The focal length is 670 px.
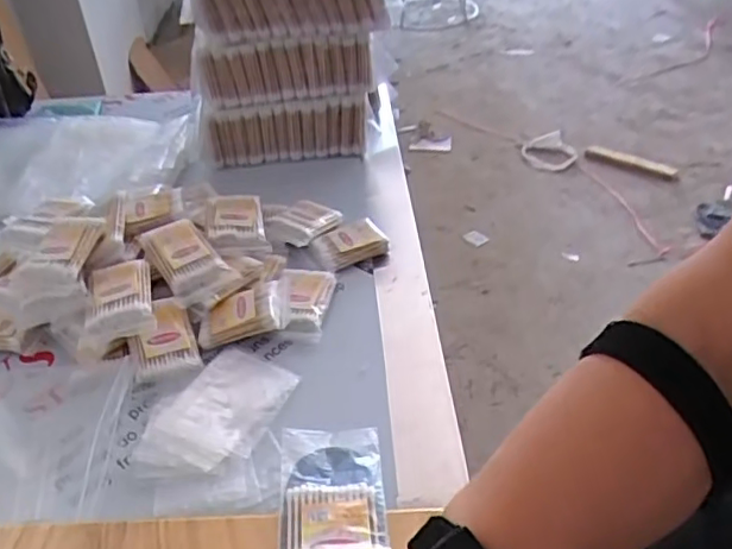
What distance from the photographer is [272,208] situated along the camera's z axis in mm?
736

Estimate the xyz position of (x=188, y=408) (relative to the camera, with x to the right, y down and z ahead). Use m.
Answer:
(-0.143, 0.107, 0.524)

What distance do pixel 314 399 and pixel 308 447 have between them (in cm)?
10.2

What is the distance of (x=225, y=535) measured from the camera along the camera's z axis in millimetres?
393

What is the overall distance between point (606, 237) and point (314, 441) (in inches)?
47.07

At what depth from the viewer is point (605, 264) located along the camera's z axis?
56.16 inches

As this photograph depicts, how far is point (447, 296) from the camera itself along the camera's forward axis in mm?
1333

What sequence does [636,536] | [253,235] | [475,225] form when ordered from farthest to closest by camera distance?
[475,225] → [253,235] → [636,536]

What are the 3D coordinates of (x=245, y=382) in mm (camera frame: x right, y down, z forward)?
(-101, 90, 550)

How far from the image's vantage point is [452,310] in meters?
1.30

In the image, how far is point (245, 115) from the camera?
83.9cm

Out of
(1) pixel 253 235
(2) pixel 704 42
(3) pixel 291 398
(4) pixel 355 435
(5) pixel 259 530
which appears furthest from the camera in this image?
(2) pixel 704 42

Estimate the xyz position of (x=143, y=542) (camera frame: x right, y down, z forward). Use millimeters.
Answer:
(-134, 161, 388)

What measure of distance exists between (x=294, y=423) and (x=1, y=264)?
1.093 ft

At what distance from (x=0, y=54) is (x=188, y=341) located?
58.8 cm

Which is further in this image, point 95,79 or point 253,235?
point 95,79

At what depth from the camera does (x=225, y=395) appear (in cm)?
54.0

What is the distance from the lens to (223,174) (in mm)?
861

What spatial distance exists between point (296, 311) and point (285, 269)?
0.216 feet

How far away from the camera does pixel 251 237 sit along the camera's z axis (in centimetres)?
66.1

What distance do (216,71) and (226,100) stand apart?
37mm

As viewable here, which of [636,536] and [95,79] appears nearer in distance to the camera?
[636,536]

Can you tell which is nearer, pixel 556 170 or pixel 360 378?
pixel 360 378
